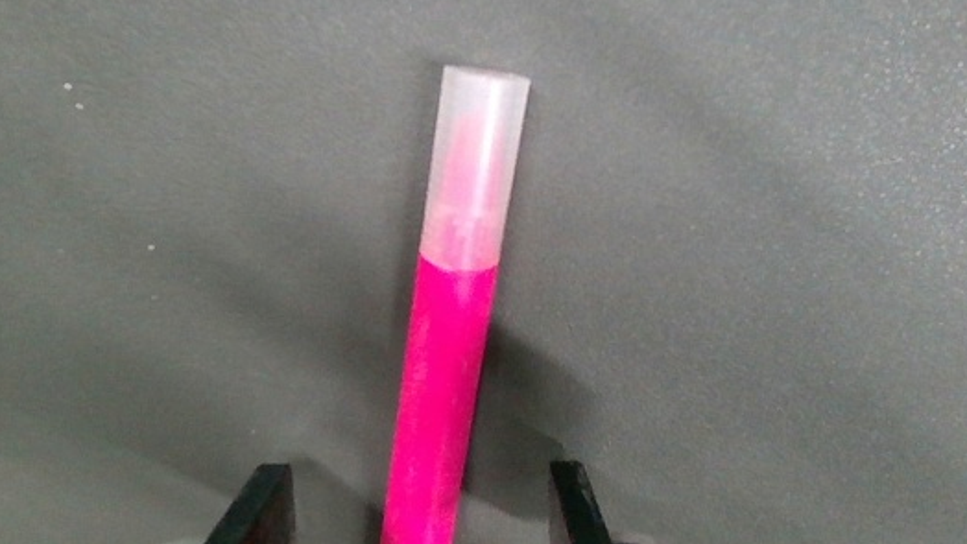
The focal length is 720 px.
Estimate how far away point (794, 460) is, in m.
0.15
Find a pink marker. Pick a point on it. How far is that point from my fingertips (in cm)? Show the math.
Where the fingertips would meet: at (422, 529), depth ≈ 16.4 cm
Pink marker: at (443, 436), depth ≈ 14.6 cm
Ahead = object depth - fingertip depth = 14.6 - 16.4 = -1.8 cm
Right of the fingertips ≈ 0.6 cm
Down from the fingertips ≈ -2.6 cm
Straight-line distance = √(ahead² + right² + down²) = √((-1.8)² + 0.6² + (-2.6)²) = 3.2 cm
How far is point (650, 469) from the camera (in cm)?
15.5
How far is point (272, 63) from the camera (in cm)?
13.4
